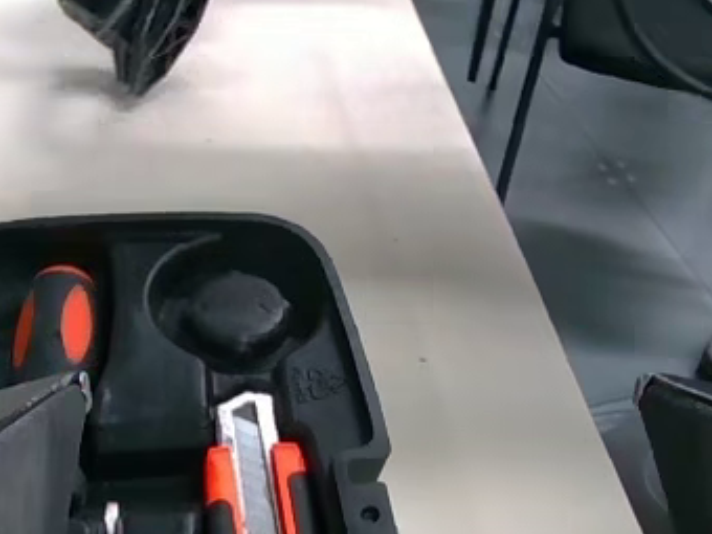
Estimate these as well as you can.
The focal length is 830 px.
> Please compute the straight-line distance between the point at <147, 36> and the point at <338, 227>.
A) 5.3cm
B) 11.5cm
B
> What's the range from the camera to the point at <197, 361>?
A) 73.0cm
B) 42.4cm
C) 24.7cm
C
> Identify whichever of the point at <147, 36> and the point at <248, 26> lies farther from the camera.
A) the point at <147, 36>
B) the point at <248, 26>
B
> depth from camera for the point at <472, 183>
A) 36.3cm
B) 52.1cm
A
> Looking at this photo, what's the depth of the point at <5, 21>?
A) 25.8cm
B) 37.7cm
B
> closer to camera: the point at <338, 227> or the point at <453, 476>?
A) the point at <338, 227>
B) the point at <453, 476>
B
